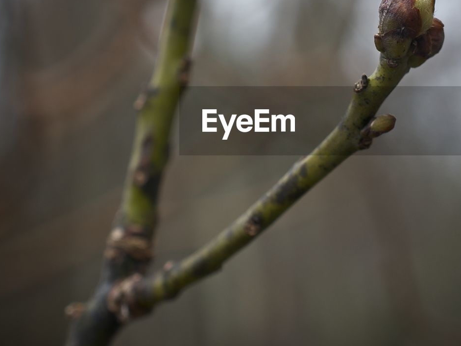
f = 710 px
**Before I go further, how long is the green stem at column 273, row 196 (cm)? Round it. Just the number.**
5

